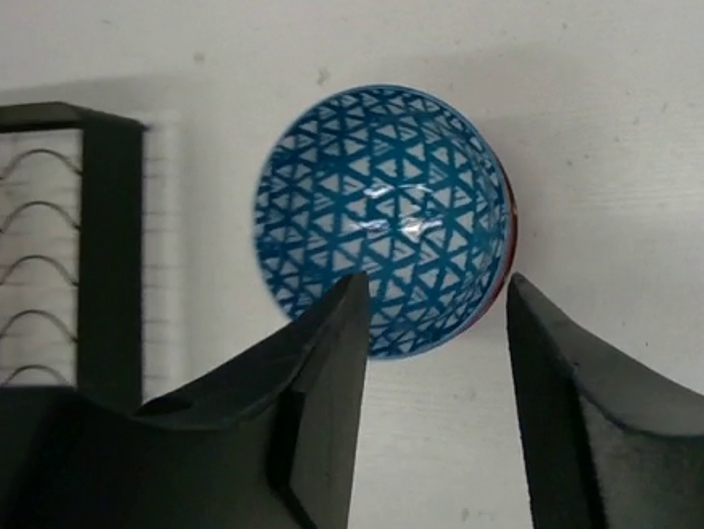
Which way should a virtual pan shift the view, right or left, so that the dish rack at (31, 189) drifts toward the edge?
right
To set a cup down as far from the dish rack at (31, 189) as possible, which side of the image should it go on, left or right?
right
